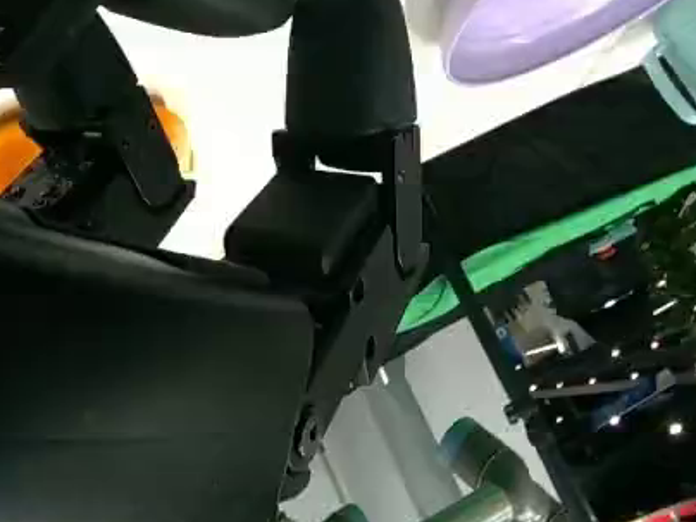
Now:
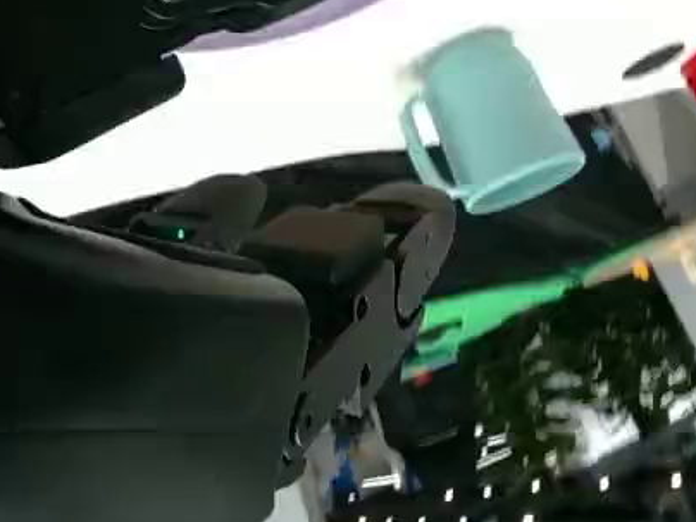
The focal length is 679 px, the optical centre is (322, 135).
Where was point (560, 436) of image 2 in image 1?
out of view
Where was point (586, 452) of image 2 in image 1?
out of view
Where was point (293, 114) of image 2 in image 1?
[548, 76]
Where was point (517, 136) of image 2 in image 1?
out of view
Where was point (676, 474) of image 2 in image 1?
out of view
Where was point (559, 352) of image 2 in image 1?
out of view
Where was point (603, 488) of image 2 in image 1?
out of view
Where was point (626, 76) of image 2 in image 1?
out of view
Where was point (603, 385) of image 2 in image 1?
out of view
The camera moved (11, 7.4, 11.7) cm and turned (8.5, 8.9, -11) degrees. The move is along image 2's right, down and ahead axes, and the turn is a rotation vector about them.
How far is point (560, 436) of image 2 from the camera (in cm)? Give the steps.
In image 1: out of view, so can't triangulate
Depth by eye ≈ 362.7 cm
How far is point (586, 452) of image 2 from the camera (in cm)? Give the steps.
In image 1: out of view, so can't triangulate
Depth by eye ≈ 358.8 cm
